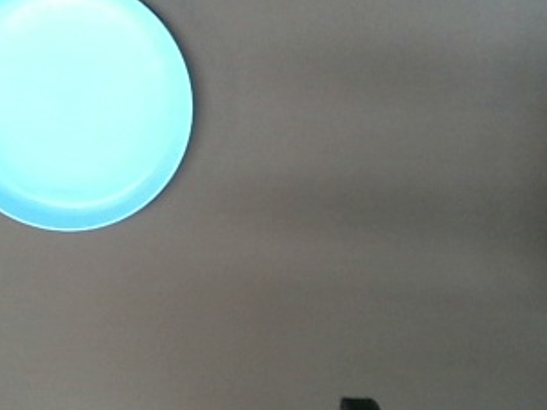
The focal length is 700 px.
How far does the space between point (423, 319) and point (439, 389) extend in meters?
0.065

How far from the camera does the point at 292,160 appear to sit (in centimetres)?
52.3

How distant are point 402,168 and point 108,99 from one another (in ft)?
0.727

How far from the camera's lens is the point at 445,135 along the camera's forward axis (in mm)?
529

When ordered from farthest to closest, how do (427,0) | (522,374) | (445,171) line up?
(522,374)
(445,171)
(427,0)

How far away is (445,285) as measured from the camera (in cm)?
56.5

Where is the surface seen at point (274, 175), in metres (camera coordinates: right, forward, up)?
(-0.001, 0.526, 0.023)

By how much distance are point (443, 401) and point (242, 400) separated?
6.44 inches

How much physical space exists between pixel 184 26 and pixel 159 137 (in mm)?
82

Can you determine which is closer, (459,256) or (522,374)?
(459,256)

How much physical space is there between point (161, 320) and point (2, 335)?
13.0cm

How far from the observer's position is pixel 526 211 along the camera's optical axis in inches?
21.75

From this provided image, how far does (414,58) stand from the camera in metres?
0.509

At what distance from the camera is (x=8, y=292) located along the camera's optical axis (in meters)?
0.534

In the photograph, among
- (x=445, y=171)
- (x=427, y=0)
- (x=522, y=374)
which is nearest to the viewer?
(x=427, y=0)

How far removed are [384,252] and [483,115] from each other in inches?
4.88

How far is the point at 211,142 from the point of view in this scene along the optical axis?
20.21 inches

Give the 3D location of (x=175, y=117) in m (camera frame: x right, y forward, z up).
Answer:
(-0.071, 0.494, 0.063)

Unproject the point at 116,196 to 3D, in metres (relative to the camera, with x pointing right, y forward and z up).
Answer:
(-0.118, 0.510, 0.006)

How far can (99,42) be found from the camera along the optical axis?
1.565ft

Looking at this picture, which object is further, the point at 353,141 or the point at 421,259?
the point at 421,259

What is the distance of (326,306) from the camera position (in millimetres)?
562
